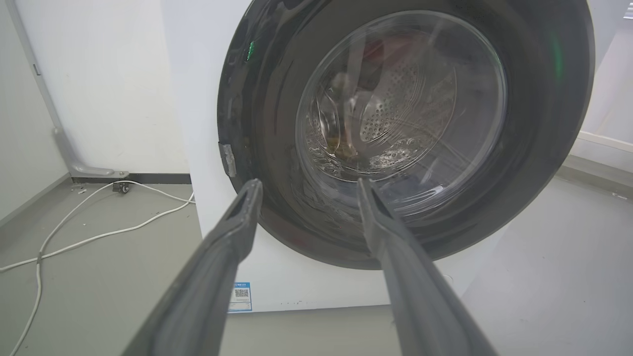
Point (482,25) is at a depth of 28.0 cm.
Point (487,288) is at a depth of 69.7 cm.
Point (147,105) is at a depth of 87.1 cm.
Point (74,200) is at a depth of 92.2 cm.
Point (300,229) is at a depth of 39.4 cm.
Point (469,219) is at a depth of 41.2 cm.
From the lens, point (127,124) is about 90.0 cm away.
